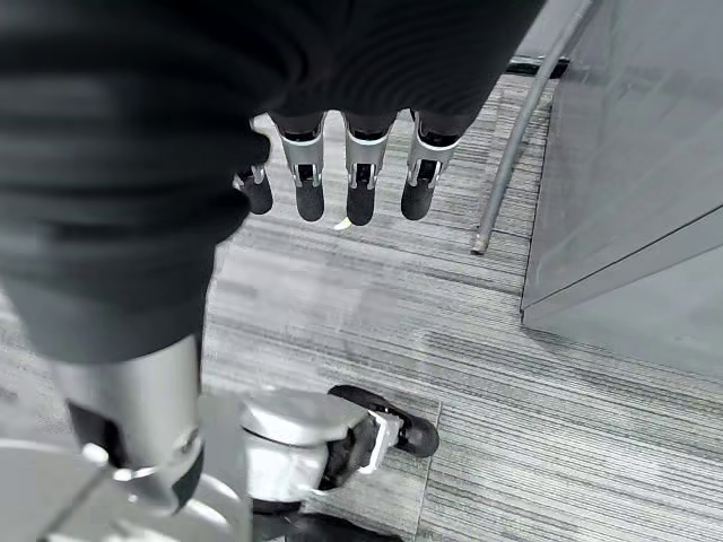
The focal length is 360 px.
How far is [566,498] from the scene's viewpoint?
54.8 cm

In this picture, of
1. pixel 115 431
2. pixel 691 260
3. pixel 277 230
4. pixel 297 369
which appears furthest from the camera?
pixel 277 230

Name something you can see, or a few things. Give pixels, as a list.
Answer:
- metal rod [519, 132]
- glass panel [634, 169]

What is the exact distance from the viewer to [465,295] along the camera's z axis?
0.637 meters

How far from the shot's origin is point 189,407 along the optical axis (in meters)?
0.071

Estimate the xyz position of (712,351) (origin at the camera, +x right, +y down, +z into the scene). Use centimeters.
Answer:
(47.7, 8.2, 45.4)

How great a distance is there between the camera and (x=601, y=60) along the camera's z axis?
1.662ft

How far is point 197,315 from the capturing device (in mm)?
64

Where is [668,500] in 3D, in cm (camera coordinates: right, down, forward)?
(49.2, 32.2, 53.0)

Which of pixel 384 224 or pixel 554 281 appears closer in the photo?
pixel 554 281

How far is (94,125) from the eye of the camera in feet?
0.146

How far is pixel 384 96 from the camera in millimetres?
90

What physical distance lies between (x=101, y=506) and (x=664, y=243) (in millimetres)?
451

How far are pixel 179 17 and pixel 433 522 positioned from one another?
0.675 m

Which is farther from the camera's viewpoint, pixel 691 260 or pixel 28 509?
pixel 691 260

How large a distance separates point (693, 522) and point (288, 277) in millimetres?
753

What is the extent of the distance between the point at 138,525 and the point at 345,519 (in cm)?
48.9

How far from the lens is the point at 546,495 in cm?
55.2
